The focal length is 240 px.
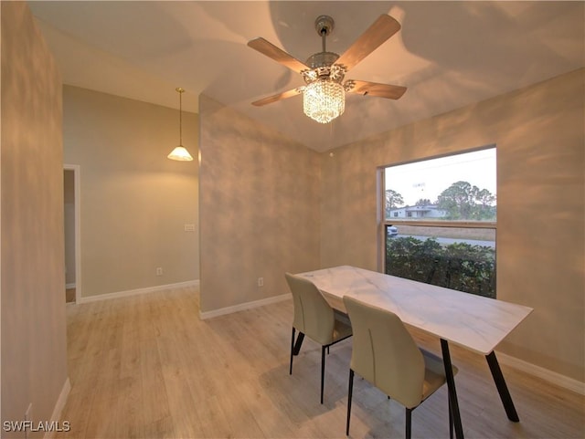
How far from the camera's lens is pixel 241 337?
105 inches

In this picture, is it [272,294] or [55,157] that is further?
[272,294]

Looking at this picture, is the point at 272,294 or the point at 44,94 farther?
the point at 272,294

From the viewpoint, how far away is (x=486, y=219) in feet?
7.72

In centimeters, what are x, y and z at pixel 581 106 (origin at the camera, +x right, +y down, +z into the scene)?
(216, -84, 178)

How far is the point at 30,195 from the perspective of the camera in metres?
1.28

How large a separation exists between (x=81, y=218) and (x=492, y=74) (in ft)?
17.2

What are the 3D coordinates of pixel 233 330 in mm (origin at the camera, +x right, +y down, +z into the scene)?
(-696, 1316, 2820)

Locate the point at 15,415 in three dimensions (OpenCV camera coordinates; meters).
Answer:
(-1.22, 0.86, 1.05)

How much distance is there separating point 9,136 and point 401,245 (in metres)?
3.49

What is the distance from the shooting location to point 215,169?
10.4 ft

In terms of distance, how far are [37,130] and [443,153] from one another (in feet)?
10.9

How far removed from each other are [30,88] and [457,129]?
10.9ft

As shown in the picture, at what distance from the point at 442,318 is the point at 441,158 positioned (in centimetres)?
202

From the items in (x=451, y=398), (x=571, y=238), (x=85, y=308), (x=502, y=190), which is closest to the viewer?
(x=451, y=398)

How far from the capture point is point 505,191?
7.06 ft

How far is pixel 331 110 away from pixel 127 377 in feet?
8.71

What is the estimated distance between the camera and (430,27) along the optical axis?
1686 millimetres

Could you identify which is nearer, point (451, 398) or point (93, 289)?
point (451, 398)

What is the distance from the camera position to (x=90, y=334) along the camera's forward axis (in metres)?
2.71

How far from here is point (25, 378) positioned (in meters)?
1.16

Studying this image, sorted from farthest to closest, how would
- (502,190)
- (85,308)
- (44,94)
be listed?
(85,308), (502,190), (44,94)

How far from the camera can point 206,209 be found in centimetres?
313
